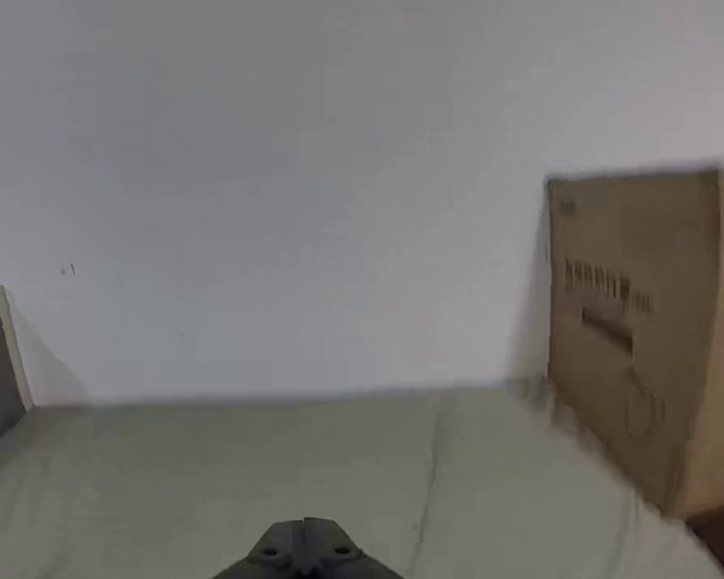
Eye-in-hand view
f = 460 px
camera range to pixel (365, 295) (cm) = 111.0
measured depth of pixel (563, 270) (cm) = 101.5
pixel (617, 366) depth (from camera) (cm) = 76.1
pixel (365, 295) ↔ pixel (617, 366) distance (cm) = 59.4
